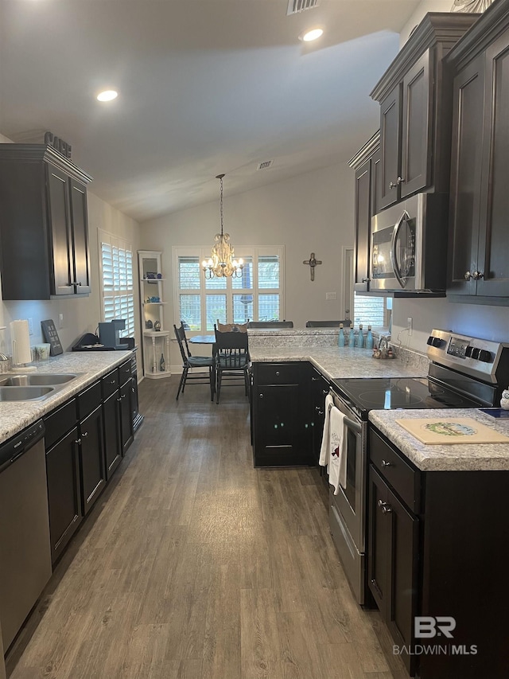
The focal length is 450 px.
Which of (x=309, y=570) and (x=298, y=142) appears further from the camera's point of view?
(x=298, y=142)

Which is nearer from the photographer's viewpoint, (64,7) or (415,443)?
(415,443)

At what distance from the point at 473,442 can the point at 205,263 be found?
5.79 metres

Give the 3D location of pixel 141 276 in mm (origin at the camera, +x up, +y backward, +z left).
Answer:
(1039, -7488, 1874)

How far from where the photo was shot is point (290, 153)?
19.2 ft

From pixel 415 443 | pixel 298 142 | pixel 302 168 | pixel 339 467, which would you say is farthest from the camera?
pixel 302 168

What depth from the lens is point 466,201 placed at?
1891mm

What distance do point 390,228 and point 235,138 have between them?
268 centimetres

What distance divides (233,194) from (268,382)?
489 centimetres

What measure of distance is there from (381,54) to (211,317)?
16.5 ft

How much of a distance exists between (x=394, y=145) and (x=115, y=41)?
1592 mm

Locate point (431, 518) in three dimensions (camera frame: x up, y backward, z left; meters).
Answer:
(-0.57, -1.45, -0.57)

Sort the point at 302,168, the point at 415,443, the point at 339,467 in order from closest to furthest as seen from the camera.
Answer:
the point at 415,443 < the point at 339,467 < the point at 302,168

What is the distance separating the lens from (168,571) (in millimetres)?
2408

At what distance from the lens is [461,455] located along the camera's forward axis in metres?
1.44

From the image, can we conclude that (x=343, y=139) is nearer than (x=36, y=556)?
No

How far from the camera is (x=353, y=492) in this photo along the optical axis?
2197 millimetres

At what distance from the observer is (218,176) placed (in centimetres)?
595

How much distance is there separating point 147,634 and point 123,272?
5.26 m

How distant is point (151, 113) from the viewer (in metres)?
3.39

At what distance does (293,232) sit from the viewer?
7.75 metres

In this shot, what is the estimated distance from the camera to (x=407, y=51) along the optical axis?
2.21 meters

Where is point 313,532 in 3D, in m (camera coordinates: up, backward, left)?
(-1.18, -2.77, -0.36)
